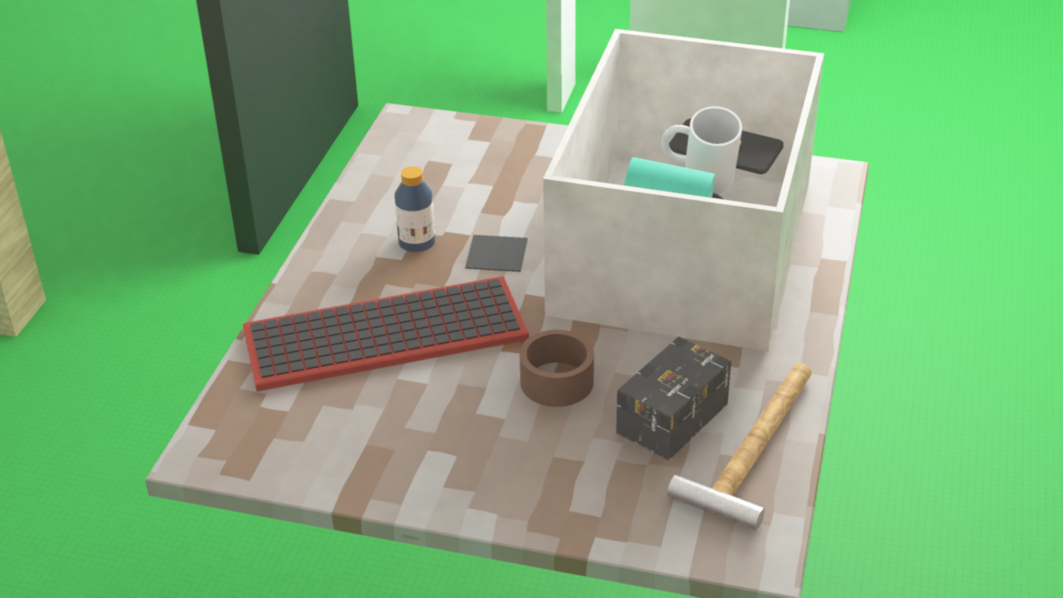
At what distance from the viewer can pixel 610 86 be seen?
7.270 feet

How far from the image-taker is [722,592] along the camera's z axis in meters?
1.695

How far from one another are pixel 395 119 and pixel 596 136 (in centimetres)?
42.9

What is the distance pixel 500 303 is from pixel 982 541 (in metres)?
1.049

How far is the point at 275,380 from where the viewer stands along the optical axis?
194.7 centimetres

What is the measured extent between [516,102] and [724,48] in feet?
5.232

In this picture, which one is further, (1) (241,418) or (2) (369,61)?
(2) (369,61)

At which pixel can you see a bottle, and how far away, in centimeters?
[414,212], 213.7 centimeters

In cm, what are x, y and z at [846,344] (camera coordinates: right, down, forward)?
(61.6, 9.0, 300.9)

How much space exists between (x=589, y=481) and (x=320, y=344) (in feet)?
1.367

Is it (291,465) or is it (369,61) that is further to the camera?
(369,61)

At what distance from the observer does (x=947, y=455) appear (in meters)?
2.762

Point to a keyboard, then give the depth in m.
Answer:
(383,332), 2.013 m

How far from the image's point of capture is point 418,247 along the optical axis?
217.5 centimetres

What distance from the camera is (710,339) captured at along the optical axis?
2.011 metres

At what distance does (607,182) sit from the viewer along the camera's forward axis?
7.563ft

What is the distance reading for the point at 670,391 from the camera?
183.0cm

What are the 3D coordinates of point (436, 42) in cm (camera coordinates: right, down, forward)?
(-24.5, -66.6, 399.2)

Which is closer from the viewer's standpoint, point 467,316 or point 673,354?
point 673,354
